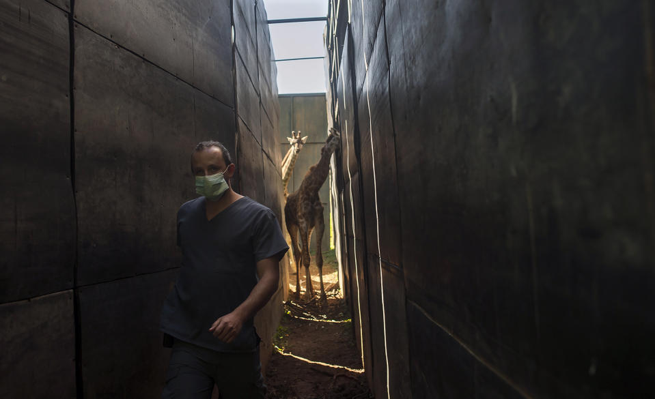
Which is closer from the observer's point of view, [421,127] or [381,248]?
[421,127]

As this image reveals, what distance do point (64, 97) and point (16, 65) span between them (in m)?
0.27

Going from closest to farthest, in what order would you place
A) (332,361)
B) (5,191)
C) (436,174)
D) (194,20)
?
(436,174)
(5,191)
(194,20)
(332,361)

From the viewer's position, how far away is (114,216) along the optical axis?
2219 mm

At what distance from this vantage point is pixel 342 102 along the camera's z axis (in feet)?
18.4

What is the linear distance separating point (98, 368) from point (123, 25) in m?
2.02

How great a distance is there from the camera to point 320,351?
5.86 m

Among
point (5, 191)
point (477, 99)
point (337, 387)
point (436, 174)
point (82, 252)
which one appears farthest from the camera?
point (337, 387)

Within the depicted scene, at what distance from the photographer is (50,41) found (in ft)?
6.14

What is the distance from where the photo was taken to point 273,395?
4.25m

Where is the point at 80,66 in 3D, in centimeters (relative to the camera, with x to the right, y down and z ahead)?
(-132, -71, 205)

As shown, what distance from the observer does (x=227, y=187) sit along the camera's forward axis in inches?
89.5

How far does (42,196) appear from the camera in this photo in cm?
176

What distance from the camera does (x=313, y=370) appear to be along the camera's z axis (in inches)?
198

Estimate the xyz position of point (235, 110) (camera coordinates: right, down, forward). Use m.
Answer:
(-0.94, -0.91, 3.95)

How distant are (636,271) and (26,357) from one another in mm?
2099

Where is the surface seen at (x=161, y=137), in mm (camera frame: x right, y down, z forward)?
(-1159, -434, 2680)

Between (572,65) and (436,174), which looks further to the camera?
(436,174)

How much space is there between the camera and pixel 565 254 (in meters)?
0.65

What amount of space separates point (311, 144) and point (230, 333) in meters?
16.1

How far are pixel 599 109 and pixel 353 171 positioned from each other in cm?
393

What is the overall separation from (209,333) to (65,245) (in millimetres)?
837

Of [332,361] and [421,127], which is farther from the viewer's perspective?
[332,361]
